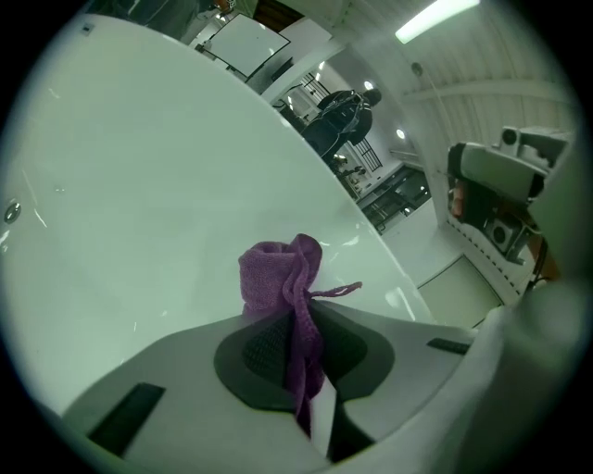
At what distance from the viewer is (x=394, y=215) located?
5677 millimetres

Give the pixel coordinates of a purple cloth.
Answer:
[280,274]
